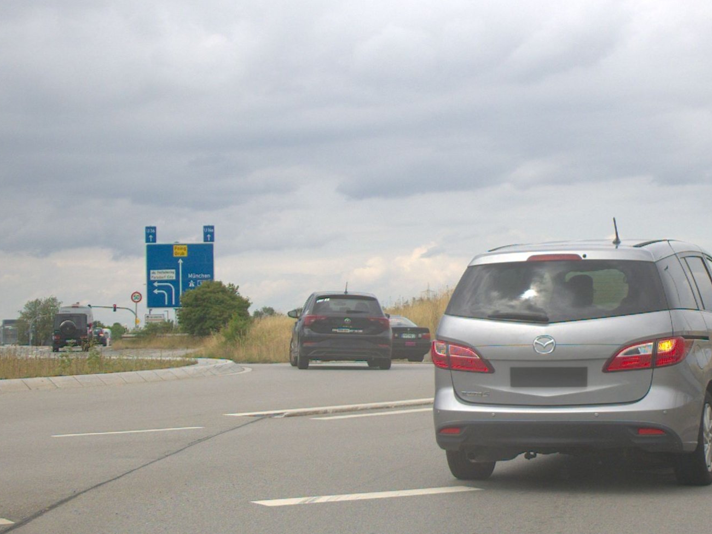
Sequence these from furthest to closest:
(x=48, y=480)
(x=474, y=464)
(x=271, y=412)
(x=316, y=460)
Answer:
1. (x=271, y=412)
2. (x=316, y=460)
3. (x=48, y=480)
4. (x=474, y=464)

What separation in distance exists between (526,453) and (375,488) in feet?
3.40

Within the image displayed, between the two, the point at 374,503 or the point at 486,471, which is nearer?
the point at 374,503

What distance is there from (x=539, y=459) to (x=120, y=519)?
2.71 meters

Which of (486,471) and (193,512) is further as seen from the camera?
(486,471)

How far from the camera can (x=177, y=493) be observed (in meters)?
11.9

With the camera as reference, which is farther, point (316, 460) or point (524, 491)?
point (316, 460)

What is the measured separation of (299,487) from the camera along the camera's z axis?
12.2 metres

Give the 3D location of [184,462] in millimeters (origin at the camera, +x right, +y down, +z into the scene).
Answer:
(-1287, 1453, 14042)

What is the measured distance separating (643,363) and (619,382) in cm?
20

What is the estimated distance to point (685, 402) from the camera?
11.1m

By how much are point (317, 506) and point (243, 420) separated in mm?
7604

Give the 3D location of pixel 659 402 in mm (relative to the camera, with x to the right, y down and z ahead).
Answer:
(1808, 801, 11140)

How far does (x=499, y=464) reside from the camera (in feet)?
38.4

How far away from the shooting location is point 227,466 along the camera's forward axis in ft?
44.7

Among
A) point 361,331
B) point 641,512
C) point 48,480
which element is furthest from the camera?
point 361,331

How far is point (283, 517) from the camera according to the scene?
10.8m

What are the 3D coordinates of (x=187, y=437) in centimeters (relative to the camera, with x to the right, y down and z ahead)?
(-149, 149, 1656)

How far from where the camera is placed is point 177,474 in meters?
13.2

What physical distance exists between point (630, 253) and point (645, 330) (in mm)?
529

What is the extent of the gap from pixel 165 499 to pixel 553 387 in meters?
2.49

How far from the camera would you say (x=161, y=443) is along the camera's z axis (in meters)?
15.8

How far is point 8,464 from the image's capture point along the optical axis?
1410 cm
